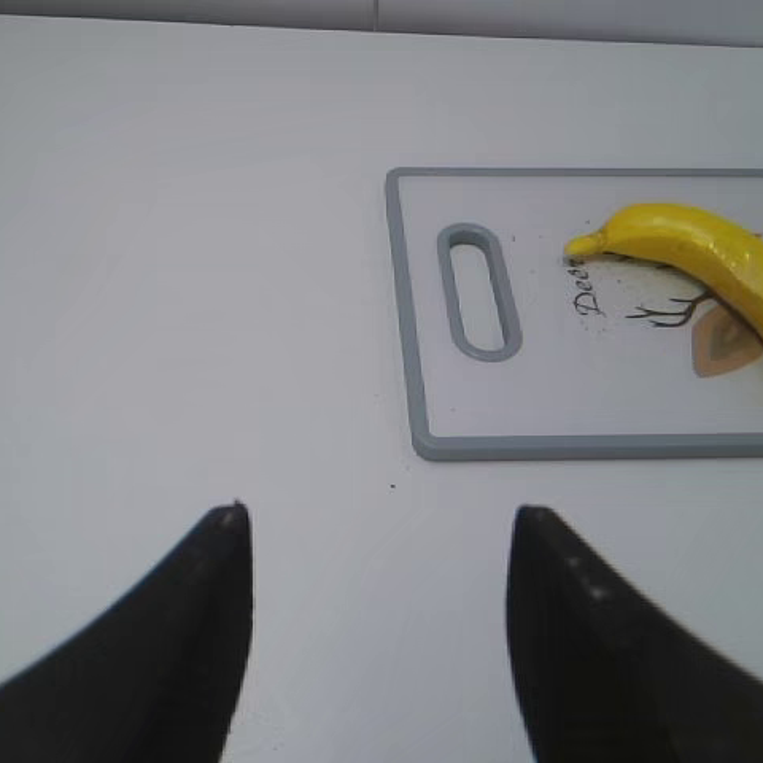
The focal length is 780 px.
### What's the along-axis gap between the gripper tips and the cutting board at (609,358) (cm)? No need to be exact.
31 centimeters

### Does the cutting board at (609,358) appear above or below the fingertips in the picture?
above

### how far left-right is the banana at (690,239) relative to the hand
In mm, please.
185 millimeters right

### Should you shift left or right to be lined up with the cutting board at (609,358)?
right

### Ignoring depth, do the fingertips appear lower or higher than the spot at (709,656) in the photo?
higher

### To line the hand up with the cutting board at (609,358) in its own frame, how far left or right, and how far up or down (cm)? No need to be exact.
13 centimeters right; 8 centimeters down

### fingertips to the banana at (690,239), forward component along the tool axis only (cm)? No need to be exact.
35 centimeters

